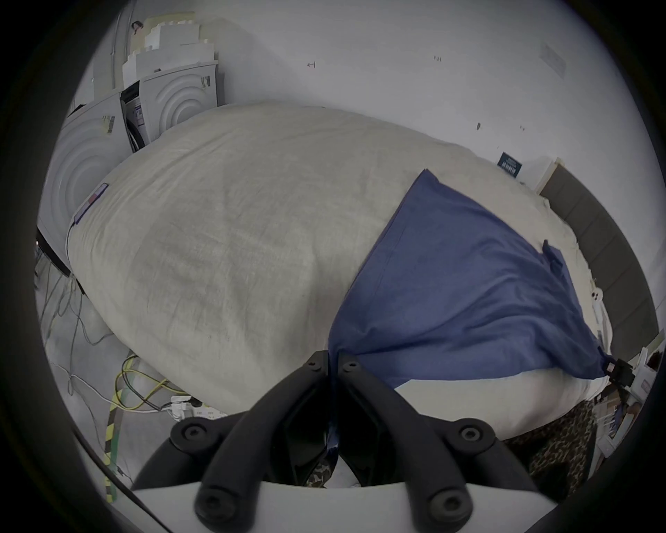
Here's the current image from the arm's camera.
Taking point x=374, y=379 as the reference, point x=221, y=281 is farther away by 5 in.
In camera coordinates, point x=252, y=299 has a depth of 7 in.
From the viewpoint of this photo, point x=316, y=237 is 10 in away.
As the crow flies, point x=252, y=299 to point x=177, y=252 is 5 in.
The range from the camera to point x=177, y=252 is 8 in.
